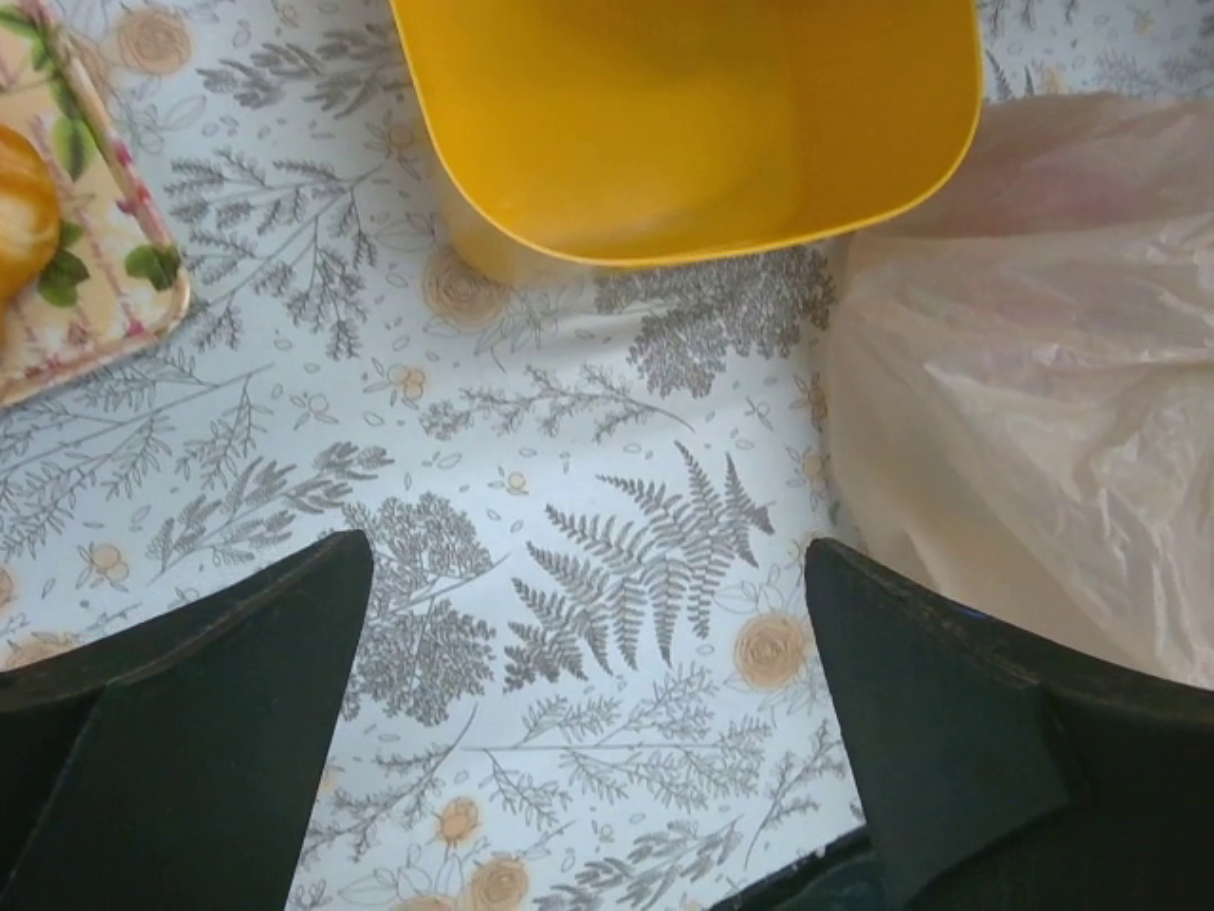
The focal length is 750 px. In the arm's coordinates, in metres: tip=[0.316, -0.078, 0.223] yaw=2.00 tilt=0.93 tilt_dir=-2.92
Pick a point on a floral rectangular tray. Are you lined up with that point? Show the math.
Floral rectangular tray: at (110, 293)
Where the gripper would land if lowered straight down: (470, 511)
Gap right in the picture ≈ -0.149 m
Gap up in the picture ≈ 0.090 m
Picture right, in the arm's axes = (cos(yaw), sin(yaw)) = (cos(2.00), sin(2.00)) = (-0.416, 0.909)
Picture up, in the arm's axes = (-sin(yaw), cos(yaw)) = (-0.909, -0.416)
Move = gap right * picture right + gap up * picture up = -0.149 * (-0.416, 0.909) + 0.090 * (-0.909, -0.416) = (-0.020, -0.173) m
New position = tip + move = (0.316, -0.078) + (-0.020, -0.173) = (0.296, -0.251) m
Length of the move = sqrt((-0.020)^2 + (-0.173)^2) = 0.174 m
Lined up (within 0.02 m)? 0.174 >= 0.02, so no
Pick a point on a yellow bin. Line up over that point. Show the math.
Yellow bin: at (613, 133)
Where the gripper would land if lowered straight down: (470, 511)
Gap right in the picture ≈ 0.063 m
Gap up in the picture ≈ 0.179 m
Picture right, in the arm's axes = (cos(yaw), sin(yaw)) = (cos(2.00), sin(2.00)) = (-0.416, 0.909)
Picture up, in the arm's axes = (-sin(yaw), cos(yaw)) = (-0.909, -0.416)
Move = gap right * picture right + gap up * picture up = 0.063 * (-0.416, 0.909) + 0.179 * (-0.909, -0.416) = (-0.189, -0.017) m
New position = tip + move = (0.316, -0.078) + (-0.189, -0.017) = (0.127, -0.095) m
Length of the move = sqrt((-0.189)^2 + (-0.017)^2) = 0.190 m
Already lined up (within 0.02 m)? 0.190 >= 0.02, so no
